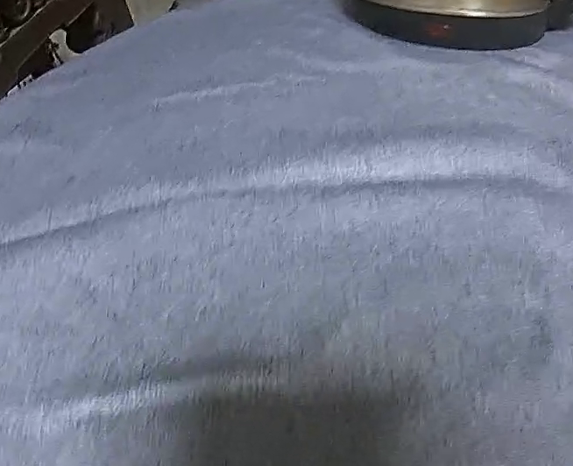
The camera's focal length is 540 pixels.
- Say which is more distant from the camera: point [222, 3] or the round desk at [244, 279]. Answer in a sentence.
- Point [222, 3] is the more distant one.
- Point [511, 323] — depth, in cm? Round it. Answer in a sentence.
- The depth is 17 centimeters.
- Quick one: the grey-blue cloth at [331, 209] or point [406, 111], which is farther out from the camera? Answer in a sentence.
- It would be point [406, 111].
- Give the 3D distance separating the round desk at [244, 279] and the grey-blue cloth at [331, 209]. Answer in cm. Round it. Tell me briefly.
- Roughly 5 centimeters.
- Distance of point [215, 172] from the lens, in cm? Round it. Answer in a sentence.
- I'd estimate 26 centimeters.
